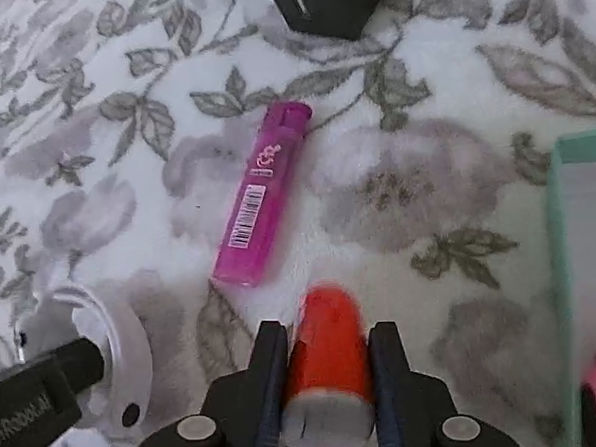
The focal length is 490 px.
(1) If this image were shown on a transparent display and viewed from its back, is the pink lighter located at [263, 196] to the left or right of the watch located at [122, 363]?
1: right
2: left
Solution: 2
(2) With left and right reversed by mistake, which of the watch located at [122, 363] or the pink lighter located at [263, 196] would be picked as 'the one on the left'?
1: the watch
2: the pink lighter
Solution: 2
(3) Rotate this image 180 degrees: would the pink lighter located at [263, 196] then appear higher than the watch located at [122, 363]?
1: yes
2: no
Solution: 2
